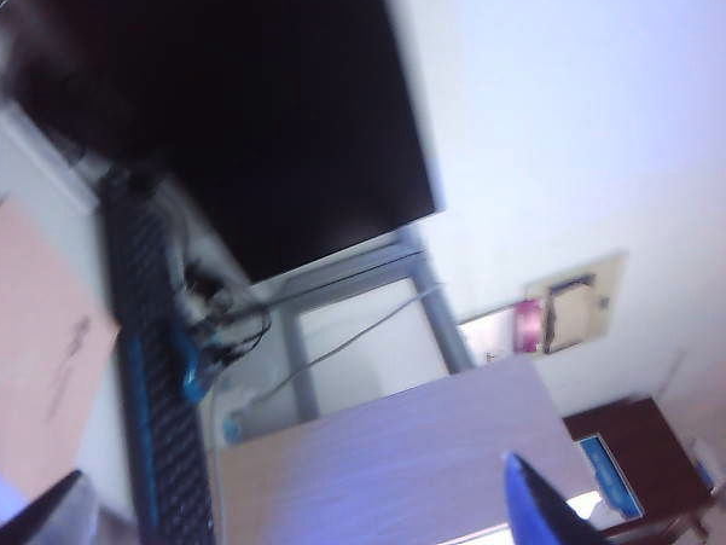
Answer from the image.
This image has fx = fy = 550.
is the gripper right of the book seen at (21, 353)
Format: JSON
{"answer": true}
Please estimate how far the book seen at (21, 353) lies ahead of the gripper tips along its pointing axis. (in mm) Format: JSON
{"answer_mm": 240}
